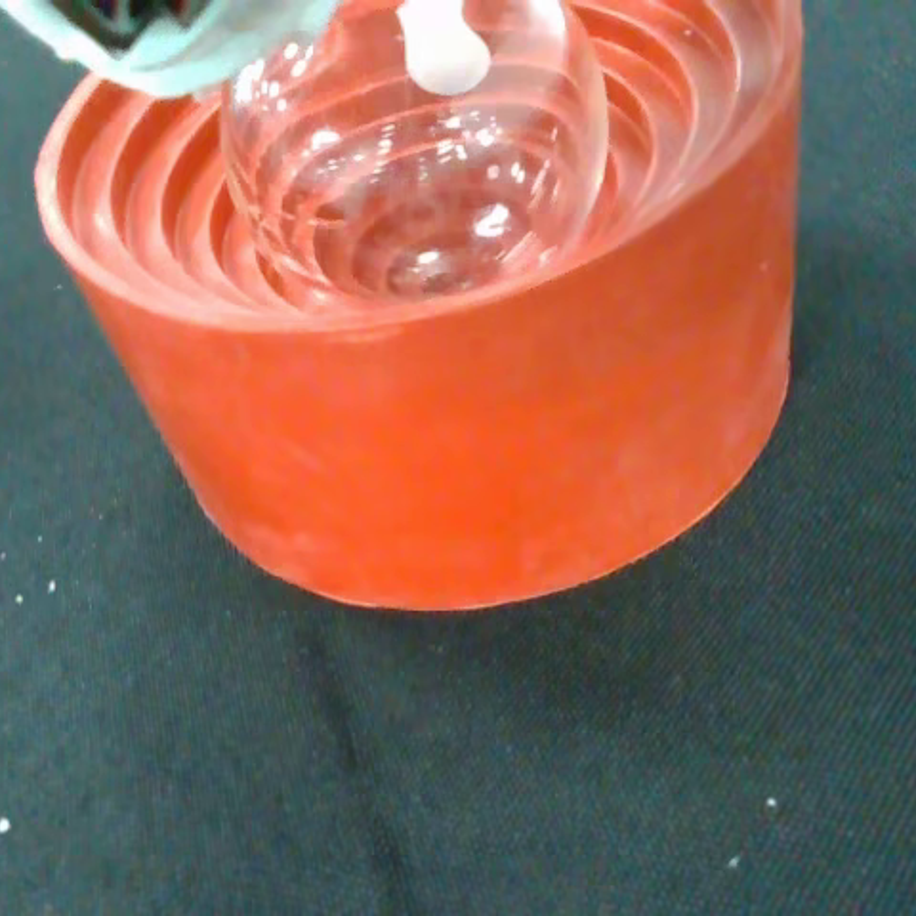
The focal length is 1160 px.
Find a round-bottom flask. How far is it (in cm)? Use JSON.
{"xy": [413, 180], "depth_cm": 14.7}
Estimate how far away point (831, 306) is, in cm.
16.9
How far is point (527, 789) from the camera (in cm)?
13.0
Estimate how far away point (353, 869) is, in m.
0.129
